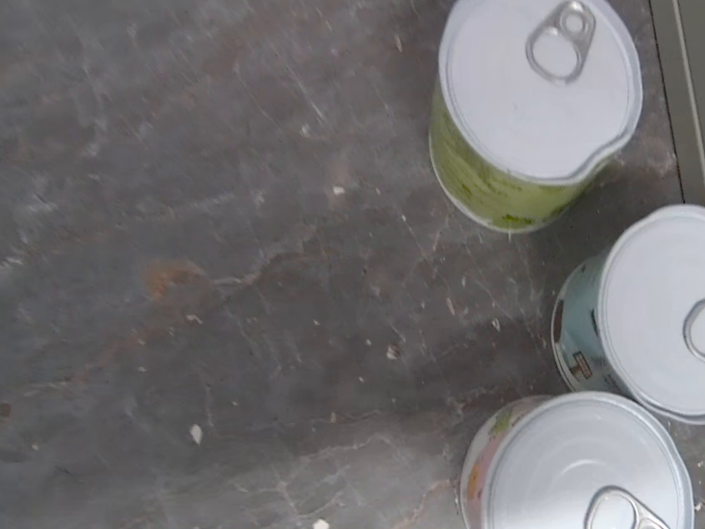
What's the depth to the pale pink can at pixel (586, 513)? Answer: approximately 0.167 metres
Distance, the pale pink can at pixel (586, 513) to the point at (478, 146)? Answer: approximately 0.123 metres
depth of the green-labelled can at pixel (536, 92) Answer: approximately 0.198 metres
Please identify which of the point at (47, 449) and the white-blue can at pixel (690, 313) is nearest the camera. Answer: the white-blue can at pixel (690, 313)
I'm wondering how far the green-labelled can at pixel (536, 92) is from the white-blue can at pixel (690, 313). Answer: approximately 0.093 metres
How far from the camera would you say the point at (617, 264) is? Answer: approximately 0.184 metres
depth of the point at (524, 43) Answer: approximately 0.201 metres
